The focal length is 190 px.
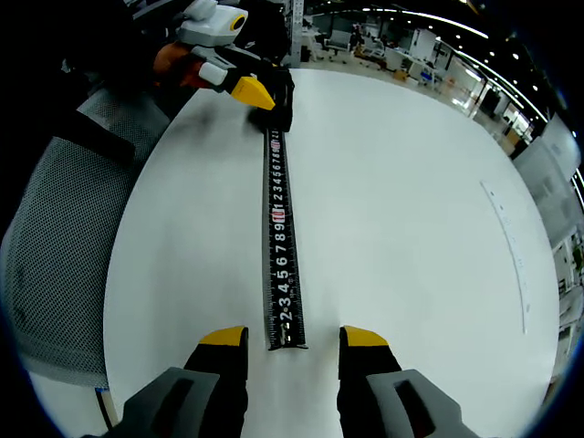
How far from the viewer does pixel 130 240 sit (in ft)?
0.506

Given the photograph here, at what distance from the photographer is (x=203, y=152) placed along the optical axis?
0.699 ft

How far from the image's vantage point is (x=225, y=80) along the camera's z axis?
0.454 ft

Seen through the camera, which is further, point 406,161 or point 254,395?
point 406,161

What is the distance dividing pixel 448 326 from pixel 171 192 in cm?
32.7

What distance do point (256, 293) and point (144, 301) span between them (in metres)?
0.110

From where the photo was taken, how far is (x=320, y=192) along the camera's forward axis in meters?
0.187

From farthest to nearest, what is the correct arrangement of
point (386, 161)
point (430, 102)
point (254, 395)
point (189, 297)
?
point (430, 102)
point (386, 161)
point (189, 297)
point (254, 395)

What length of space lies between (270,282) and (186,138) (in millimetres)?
249

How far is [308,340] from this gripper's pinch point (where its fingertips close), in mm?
19

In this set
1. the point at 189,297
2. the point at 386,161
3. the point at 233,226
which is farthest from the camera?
the point at 386,161

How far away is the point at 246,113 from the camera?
0.845ft

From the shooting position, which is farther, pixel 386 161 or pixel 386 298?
pixel 386 161

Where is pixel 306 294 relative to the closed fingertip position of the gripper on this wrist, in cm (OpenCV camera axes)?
(0.4, -1.5, 1.8)

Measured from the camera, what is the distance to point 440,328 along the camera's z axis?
12.8cm

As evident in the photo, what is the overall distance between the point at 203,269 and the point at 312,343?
106mm

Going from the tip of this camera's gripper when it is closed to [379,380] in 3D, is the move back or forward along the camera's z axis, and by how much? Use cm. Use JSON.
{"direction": "back", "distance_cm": 7.3}

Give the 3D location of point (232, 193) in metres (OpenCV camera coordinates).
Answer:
(-0.063, -0.039, 0.183)

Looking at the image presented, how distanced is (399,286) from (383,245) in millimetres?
40

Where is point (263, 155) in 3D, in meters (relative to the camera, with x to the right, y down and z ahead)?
(-0.037, -0.091, 0.210)

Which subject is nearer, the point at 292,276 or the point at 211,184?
the point at 292,276

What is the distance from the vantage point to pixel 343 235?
16.7cm

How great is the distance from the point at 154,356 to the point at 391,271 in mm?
223

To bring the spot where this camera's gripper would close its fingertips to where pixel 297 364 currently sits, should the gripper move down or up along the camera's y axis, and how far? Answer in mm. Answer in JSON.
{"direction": "down", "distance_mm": 34}

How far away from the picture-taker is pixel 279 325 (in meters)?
0.122

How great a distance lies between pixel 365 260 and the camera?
6.19 inches

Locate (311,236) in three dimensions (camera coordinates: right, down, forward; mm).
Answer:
(14, 3, 165)
